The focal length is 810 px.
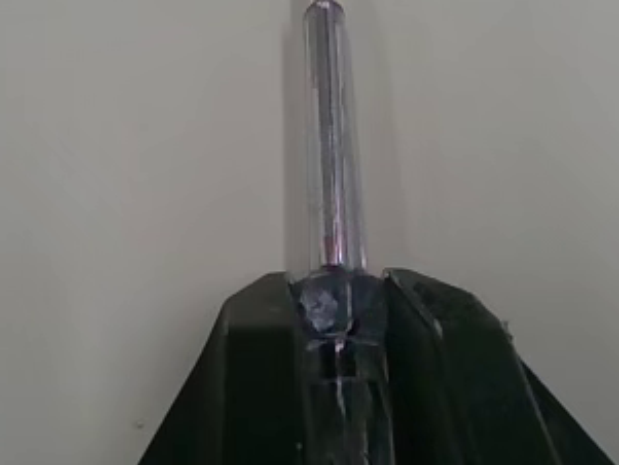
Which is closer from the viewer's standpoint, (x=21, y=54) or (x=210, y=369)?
(x=210, y=369)

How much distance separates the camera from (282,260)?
0.340ft

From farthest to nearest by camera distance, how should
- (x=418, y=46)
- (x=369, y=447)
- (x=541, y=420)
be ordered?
(x=418, y=46)
(x=369, y=447)
(x=541, y=420)

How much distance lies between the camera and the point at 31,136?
0.103m

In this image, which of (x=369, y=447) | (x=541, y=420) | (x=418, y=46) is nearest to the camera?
(x=541, y=420)

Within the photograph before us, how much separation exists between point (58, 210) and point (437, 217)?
48mm

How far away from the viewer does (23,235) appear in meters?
0.099

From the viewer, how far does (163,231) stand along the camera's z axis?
0.102 m

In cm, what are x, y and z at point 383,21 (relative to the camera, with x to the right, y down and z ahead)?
(1.0, -2.9, 11.3)

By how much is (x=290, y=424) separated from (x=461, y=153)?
0.177 feet

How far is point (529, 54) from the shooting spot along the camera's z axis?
0.372 ft

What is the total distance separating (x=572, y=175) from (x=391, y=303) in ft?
0.114

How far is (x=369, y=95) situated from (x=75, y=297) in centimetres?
4.7

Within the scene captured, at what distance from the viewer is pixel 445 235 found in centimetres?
10.5

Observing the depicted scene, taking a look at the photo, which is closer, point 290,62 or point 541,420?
point 541,420

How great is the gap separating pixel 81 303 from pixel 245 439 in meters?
0.041

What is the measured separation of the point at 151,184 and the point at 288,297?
1.02 inches

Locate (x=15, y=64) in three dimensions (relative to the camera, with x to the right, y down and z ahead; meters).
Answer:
(-0.039, -0.022, 0.105)

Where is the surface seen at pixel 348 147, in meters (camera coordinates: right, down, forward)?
(0.005, -0.011, 0.106)

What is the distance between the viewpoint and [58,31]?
0.107 metres

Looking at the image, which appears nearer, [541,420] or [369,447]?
[541,420]

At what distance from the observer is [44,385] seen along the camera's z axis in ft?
0.311

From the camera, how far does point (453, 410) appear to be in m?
0.069
